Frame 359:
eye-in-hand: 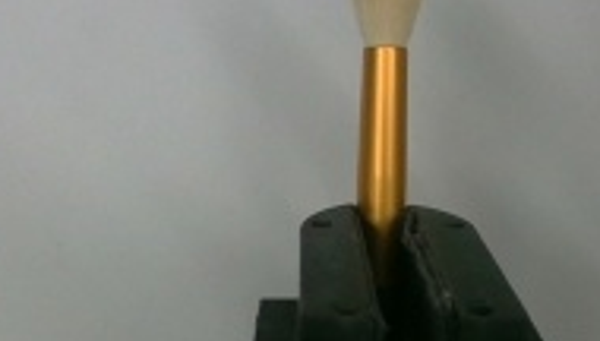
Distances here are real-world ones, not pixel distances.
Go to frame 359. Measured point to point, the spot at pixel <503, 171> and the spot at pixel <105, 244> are 8.3 centimeters apart.
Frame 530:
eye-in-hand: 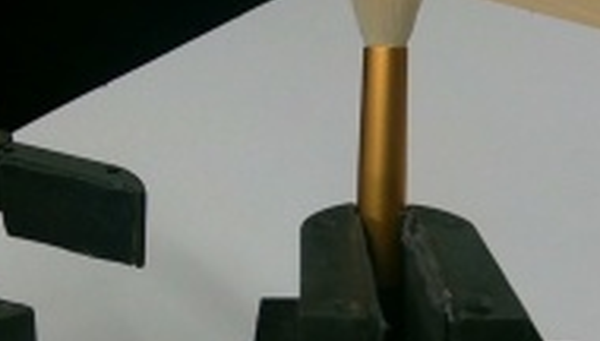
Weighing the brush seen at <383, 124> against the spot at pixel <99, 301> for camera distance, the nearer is the brush seen at <383, 124>.
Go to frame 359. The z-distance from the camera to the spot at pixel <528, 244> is 13.8 centimeters.
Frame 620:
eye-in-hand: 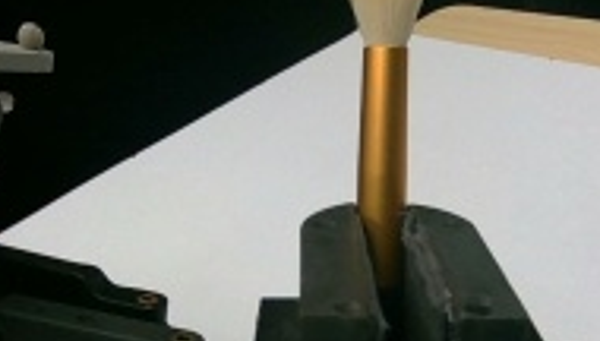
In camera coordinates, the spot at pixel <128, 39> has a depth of 121.1 centimeters.
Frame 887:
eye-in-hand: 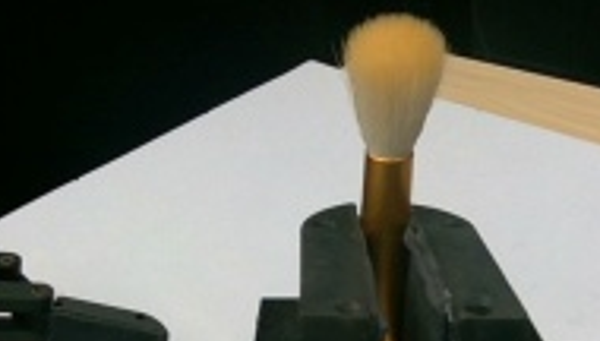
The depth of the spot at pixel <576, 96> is 53.7 centimeters.
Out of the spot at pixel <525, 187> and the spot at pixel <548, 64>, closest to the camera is the spot at pixel <525, 187>.
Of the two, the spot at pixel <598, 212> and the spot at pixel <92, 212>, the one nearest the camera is the spot at pixel <598, 212>.
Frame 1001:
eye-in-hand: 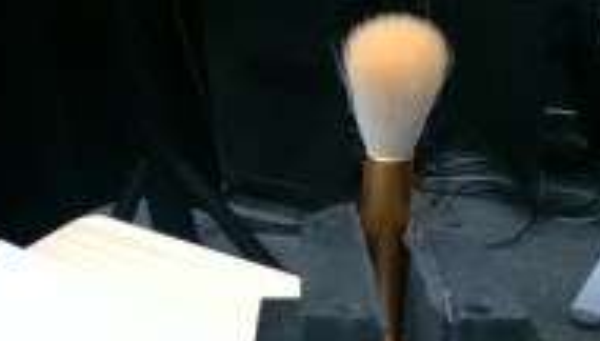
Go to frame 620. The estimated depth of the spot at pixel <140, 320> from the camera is 16.0 centimeters.
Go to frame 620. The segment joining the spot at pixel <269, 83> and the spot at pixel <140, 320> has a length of 43.0 centimeters.
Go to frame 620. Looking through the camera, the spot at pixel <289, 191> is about 42.6 centimeters away.
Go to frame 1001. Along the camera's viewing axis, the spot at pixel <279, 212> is 185.6 centimeters out.
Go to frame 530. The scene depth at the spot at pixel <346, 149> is 39.1 centimeters.
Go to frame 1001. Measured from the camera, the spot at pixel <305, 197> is 179.6 centimeters away.
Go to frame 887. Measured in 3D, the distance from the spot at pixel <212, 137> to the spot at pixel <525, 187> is 25.6 centimeters.
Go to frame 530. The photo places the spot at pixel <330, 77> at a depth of 46.1 centimeters.
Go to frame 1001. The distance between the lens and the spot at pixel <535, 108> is 184.9 centimeters.
